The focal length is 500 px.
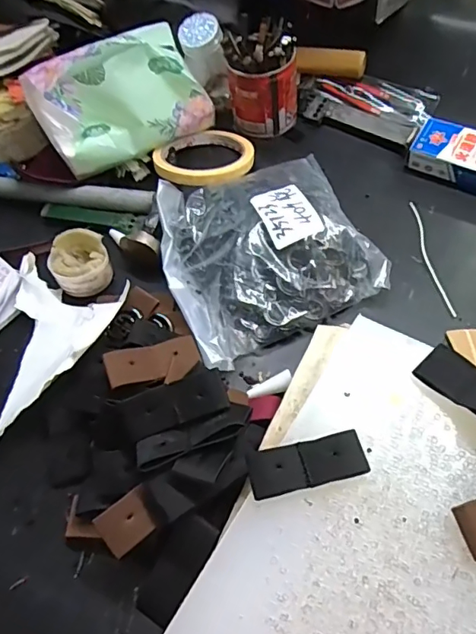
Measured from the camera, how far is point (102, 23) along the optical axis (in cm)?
50.2

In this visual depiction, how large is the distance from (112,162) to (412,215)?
27.4 centimetres

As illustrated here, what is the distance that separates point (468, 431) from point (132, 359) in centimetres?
20.7

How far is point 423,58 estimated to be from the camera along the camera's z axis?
46.3 centimetres

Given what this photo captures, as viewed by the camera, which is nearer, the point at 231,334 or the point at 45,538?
the point at 45,538

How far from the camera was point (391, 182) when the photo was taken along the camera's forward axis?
451 mm

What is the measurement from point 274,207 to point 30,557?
0.948 feet

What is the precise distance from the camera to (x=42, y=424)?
1.110ft

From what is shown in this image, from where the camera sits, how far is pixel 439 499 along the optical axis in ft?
0.851

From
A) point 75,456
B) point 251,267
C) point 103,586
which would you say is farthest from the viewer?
point 251,267

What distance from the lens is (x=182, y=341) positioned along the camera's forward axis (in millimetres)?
348

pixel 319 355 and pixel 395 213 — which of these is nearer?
pixel 319 355

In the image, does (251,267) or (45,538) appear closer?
(45,538)

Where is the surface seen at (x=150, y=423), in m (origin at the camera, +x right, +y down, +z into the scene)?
(-0.052, 0.063, 0.295)

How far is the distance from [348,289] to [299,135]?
7.95 inches

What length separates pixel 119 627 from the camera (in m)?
0.281

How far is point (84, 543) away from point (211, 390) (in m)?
0.123

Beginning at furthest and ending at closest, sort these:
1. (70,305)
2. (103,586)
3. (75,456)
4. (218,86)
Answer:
(218,86) → (70,305) → (75,456) → (103,586)

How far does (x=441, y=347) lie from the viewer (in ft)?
0.977

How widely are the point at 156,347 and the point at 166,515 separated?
11.3cm

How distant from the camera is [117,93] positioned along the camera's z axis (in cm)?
43.0

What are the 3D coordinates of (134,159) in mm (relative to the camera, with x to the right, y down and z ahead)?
(-98, -149, 474)

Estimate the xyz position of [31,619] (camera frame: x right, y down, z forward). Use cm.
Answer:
(-11.8, 17.3, 28.8)
